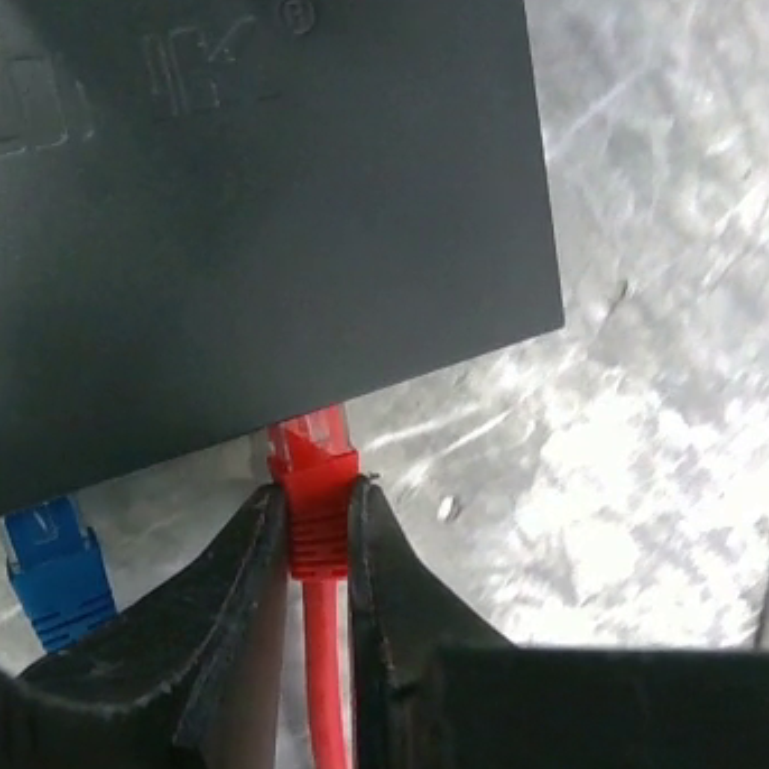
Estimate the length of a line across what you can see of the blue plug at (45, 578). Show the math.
Actual size ≈ 1.3 cm
Opposite edges: (14, 589), (102, 560)
Size in the image = sqrt((102 - 14)^2 + (589 - 560)^2) = 93 px
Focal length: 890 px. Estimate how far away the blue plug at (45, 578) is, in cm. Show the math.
Distance from the camera = focal length * actual size / size in the image = 890 * 1.3 / 93 = 12.4 cm
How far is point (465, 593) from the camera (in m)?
0.180
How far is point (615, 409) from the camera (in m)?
0.185
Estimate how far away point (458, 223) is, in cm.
13.2
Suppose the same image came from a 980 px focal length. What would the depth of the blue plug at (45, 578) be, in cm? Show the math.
Distance from the camera = focal length * actual size / size in the image = 980 * 1.3 / 93 = 13.7 cm
